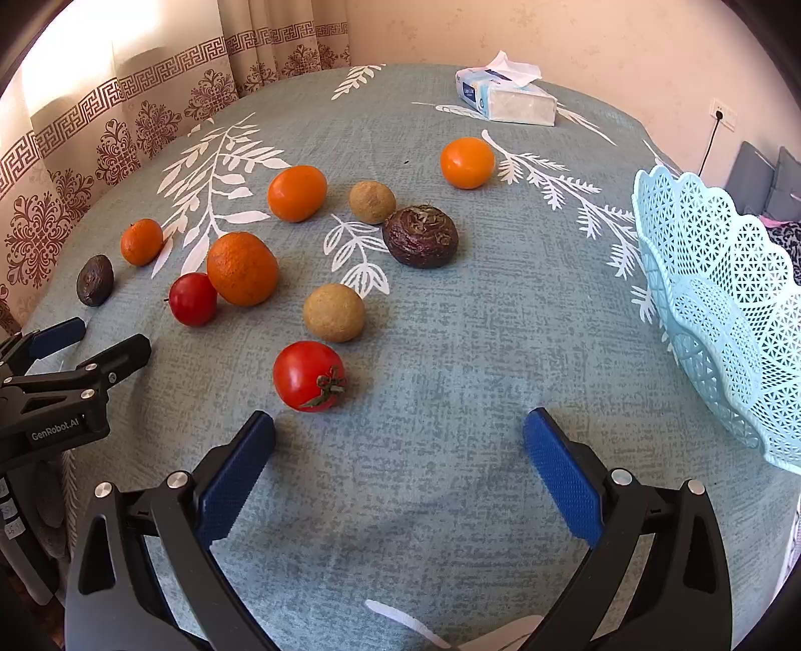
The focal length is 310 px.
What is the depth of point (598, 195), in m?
0.199
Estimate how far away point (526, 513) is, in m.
0.086
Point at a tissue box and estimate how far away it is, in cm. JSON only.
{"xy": [485, 89], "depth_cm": 25.5}
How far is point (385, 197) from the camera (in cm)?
16.8
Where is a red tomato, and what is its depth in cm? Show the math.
Location: (307, 371)
Edges: (309, 341), (309, 411)
Size in the image = 411 - 341 = 70 px
Actual size ≈ 2.5 cm
Distance from the camera = focal length · actual size / size in the image = 310 · 2.5 / 70 = 11.1 cm
